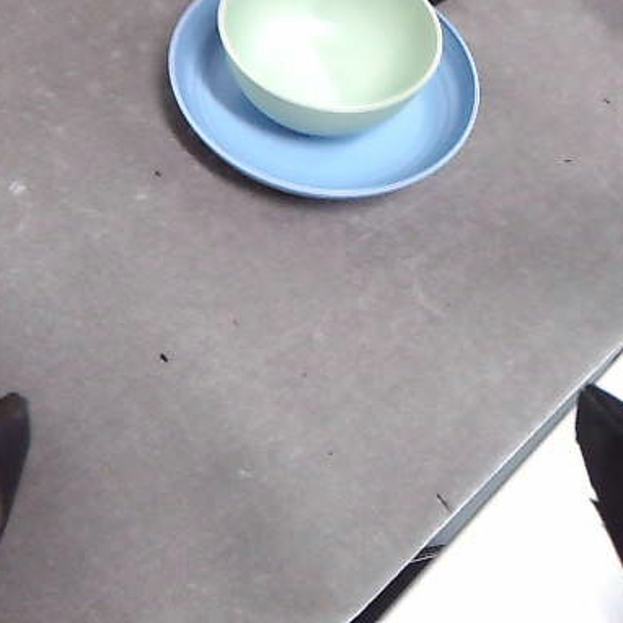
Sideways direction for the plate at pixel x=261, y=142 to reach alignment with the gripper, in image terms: right.
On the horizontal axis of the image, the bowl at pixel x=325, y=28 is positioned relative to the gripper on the right.
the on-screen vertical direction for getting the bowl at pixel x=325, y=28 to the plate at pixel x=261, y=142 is down
